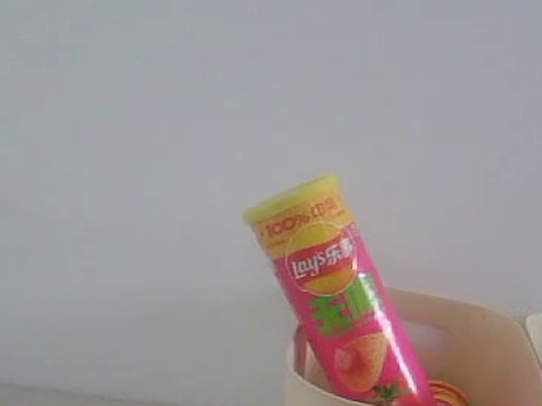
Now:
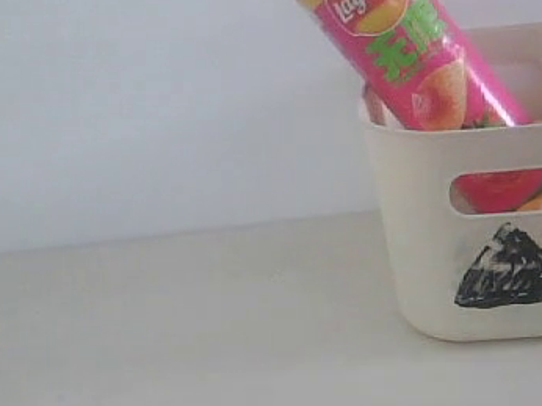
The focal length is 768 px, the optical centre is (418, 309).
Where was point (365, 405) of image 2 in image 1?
out of view
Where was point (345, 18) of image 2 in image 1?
[298, 274]
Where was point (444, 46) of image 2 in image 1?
[375, 318]
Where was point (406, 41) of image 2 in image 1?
[345, 307]
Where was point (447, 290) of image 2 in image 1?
out of view
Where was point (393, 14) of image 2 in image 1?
[340, 283]
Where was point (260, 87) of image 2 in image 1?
[201, 287]
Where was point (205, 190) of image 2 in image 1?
[117, 361]
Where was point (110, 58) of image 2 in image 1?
[69, 227]
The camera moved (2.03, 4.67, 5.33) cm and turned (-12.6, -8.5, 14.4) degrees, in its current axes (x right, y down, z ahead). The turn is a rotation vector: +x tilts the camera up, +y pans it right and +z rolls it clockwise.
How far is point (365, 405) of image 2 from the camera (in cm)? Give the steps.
Match in image 1: out of view, so can't triangulate
Depth ≈ 44.3 cm
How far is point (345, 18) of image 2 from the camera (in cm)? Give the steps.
Match in image 1: (298, 274)
Lens distortion: small
With the camera's turn undone = (298, 274) rotated by (12.6, 8.5, -14.4) degrees = (384, 121)
Parallax in y = 121 − 18 = 103 px
Pixels from centre = 121 − 309 = -188 px
Depth = (focal length × move down − pixels from centre × move ahead) / parallax = (768 × 4.67 − (-188) × 5.33) / 103 = (3586.56 − (-1002.04)) / 103 = 4588.6 / 103 = 44.5 cm
